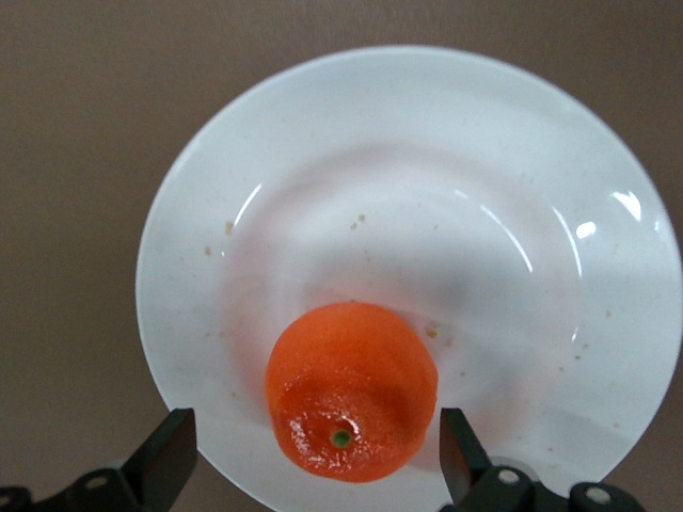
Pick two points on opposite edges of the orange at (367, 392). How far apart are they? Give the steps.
Real size: about 6.8 cm
Endpoints: (266, 384), (435, 399)
Size in pixels = sqrt((435 - 266)^2 + (399 - 384)^2) = 170 px
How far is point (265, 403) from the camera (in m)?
0.21
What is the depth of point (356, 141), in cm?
16.9
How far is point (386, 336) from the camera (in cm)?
16.3
